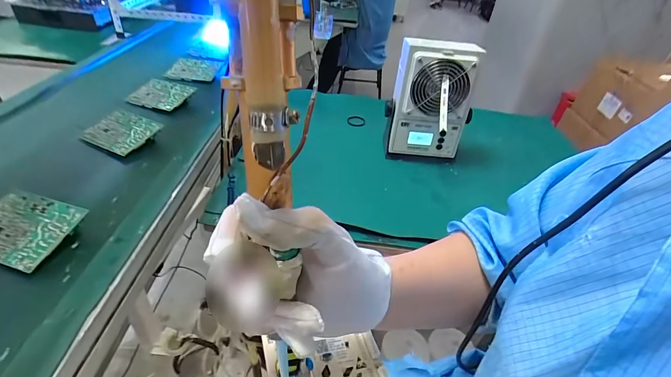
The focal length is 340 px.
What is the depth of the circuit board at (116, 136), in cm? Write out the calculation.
Opposite edges: (80, 138), (162, 125)
Physical span ≈ 16.6 cm
Span in the image = √((162 − 80)² + (138 − 125)²) = 83 px
Depth = focal length × physical span ÷ span in the image = 340 × 16.6 ÷ 83 = 68.0 cm
